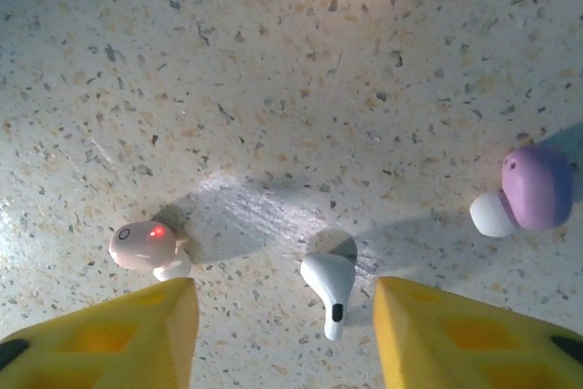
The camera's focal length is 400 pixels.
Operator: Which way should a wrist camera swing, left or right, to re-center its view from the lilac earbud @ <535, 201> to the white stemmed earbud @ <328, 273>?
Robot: left
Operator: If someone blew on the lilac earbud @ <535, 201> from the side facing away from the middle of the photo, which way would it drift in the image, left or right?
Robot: left
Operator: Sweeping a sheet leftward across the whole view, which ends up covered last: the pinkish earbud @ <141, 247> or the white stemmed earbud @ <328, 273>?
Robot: the pinkish earbud
